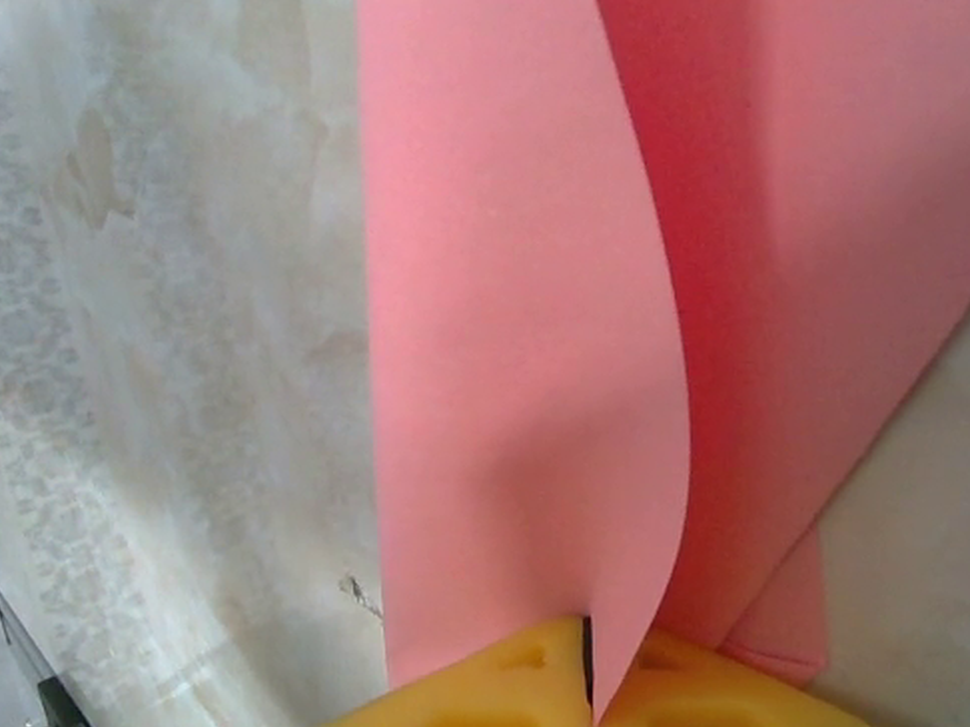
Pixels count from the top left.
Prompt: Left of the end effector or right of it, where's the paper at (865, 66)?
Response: right

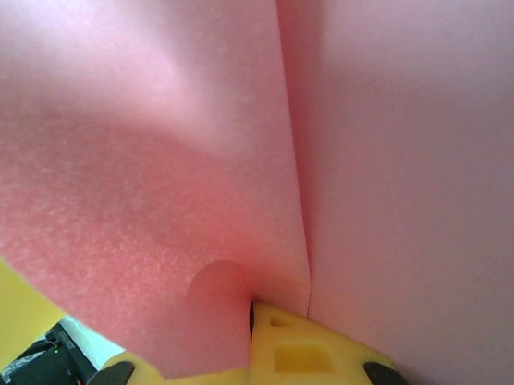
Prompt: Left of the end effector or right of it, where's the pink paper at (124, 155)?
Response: left

